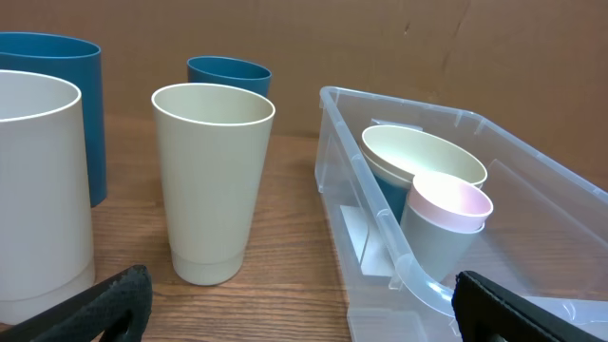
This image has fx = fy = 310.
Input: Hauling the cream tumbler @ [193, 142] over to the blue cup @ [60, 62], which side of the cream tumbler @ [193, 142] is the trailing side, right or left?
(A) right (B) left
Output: A
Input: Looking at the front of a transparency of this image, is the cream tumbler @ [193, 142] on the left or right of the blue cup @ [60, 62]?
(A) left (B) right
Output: B
